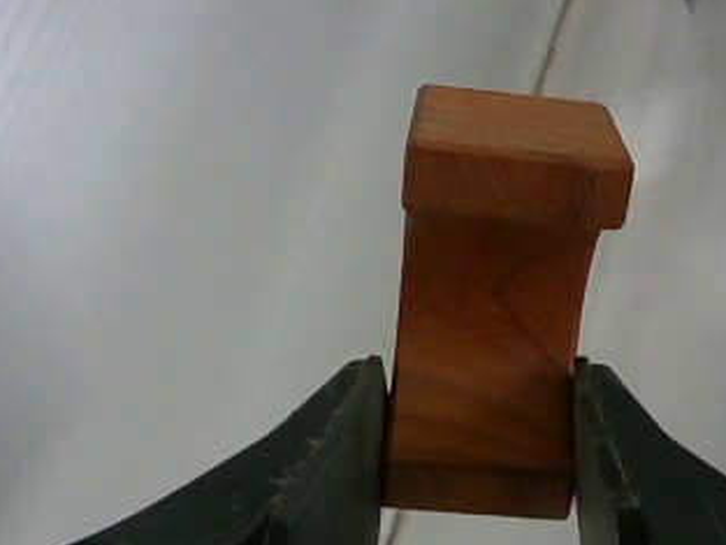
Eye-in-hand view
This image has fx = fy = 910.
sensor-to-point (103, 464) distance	26 cm
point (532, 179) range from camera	12 cm
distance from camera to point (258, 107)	29 cm
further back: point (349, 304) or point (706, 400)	point (706, 400)
